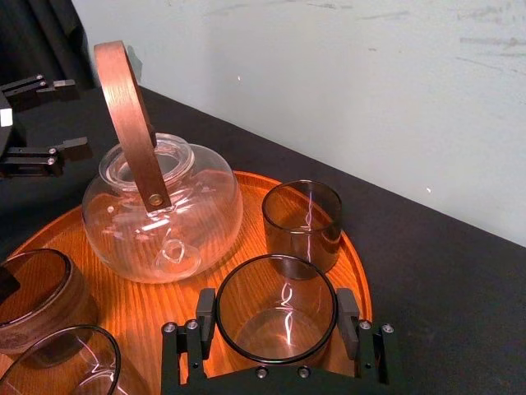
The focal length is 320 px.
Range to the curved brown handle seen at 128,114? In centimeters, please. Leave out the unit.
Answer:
19.6
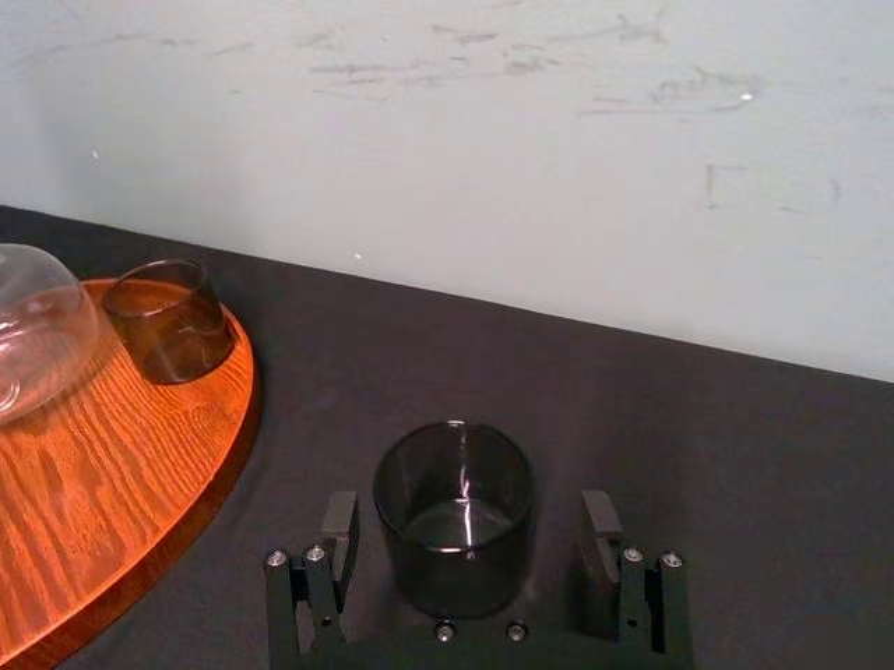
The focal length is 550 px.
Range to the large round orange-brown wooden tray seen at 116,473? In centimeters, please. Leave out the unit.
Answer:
30.9
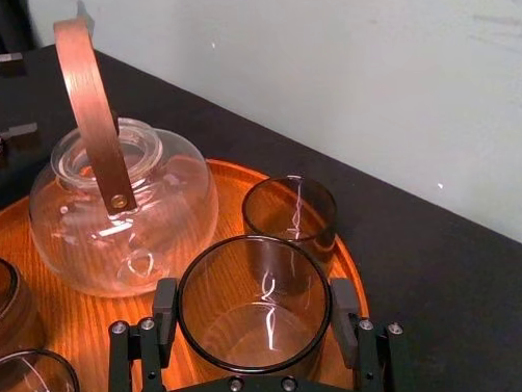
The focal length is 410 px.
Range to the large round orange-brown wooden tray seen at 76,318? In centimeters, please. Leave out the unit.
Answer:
29.4
